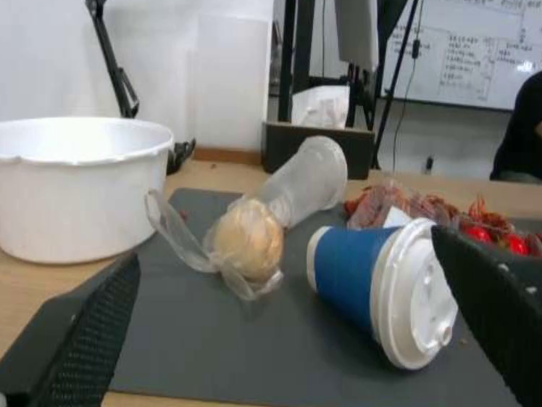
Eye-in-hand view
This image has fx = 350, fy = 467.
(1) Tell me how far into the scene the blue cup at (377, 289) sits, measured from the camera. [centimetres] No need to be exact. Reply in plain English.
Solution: In camera coordinates, the blue cup at (377, 289) has a depth of 26 cm.
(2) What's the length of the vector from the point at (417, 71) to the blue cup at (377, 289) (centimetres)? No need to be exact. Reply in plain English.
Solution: Taking depth into account, the point at (417, 71) and the blue cup at (377, 289) are 258 cm apart.
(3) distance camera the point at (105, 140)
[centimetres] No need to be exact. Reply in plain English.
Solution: The depth of the point at (105, 140) is 52 cm.
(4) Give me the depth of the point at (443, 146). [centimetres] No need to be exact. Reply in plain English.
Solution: Measured from the camera, the point at (443, 146) is 288 cm away.
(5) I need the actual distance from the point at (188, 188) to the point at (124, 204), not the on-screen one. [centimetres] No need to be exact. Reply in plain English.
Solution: As the crow flies, the point at (188, 188) to the point at (124, 204) is 24 cm.
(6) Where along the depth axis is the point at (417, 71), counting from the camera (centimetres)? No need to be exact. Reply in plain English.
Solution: The point at (417, 71) lies at roughly 254 cm from the camera.
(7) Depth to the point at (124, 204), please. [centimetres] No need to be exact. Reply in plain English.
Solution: Seen from the camera, the point at (124, 204) lies at a depth of 37 cm.
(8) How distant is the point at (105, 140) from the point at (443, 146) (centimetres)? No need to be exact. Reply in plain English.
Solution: As the crow flies, the point at (443, 146) to the point at (105, 140) is 287 cm.
